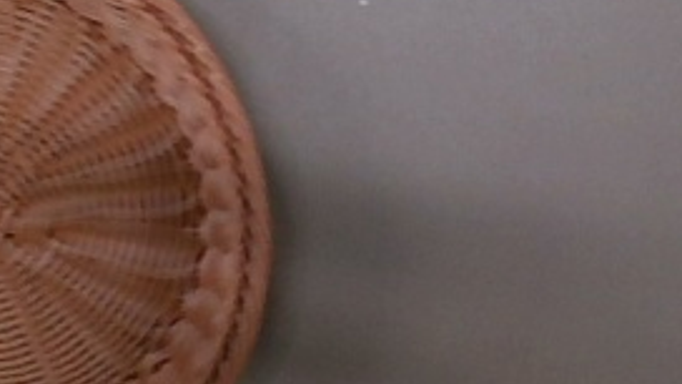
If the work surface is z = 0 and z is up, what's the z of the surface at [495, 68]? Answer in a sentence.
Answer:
It's 0.000 m up.
